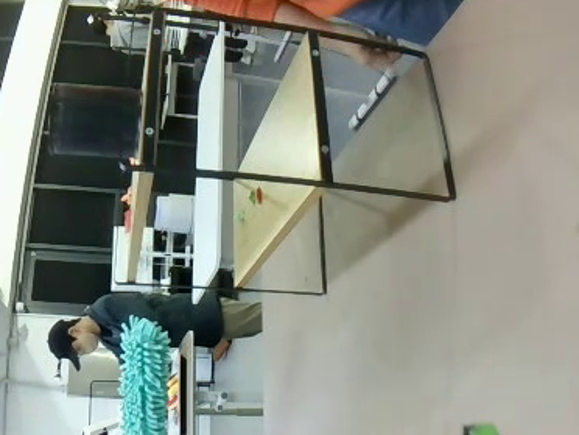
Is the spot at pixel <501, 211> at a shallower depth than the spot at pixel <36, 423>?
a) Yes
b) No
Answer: a
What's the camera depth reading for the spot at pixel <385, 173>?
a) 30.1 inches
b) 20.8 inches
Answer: a
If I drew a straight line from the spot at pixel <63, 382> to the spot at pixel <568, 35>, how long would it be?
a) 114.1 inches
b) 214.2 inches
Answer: b
